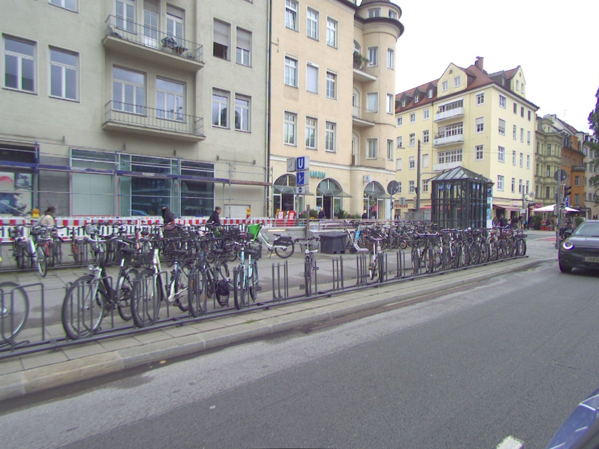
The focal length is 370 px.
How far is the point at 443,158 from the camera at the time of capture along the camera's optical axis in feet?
174

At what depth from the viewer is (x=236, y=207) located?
2275 centimetres

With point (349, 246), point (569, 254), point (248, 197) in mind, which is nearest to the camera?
point (569, 254)

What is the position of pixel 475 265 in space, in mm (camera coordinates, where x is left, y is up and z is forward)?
(-5126, -1160, 10937)

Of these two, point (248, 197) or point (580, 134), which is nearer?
point (248, 197)

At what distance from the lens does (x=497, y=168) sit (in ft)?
156

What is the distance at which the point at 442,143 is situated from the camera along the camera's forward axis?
171ft

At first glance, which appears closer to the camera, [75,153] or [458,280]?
[458,280]

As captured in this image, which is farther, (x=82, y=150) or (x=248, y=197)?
(x=248, y=197)

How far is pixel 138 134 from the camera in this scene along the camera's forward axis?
61.8 ft

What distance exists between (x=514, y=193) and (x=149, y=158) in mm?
49405

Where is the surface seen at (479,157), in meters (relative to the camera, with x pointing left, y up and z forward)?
(-23.31, 8.38, 48.49)

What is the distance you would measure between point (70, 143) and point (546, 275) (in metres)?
19.0

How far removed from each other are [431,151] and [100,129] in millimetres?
47455

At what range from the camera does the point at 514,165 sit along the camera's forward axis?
51279mm

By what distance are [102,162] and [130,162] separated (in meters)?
1.44

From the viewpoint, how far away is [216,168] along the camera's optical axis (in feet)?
70.1

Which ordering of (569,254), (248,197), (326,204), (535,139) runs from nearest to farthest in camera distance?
(569,254), (248,197), (326,204), (535,139)

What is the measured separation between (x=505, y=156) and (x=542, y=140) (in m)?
14.9

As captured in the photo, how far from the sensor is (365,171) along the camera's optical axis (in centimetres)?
2974

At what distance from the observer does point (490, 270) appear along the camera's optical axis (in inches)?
392

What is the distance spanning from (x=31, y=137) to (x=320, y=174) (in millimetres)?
17470

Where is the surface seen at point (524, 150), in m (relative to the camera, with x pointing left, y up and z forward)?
(-32.13, 10.26, 53.64)
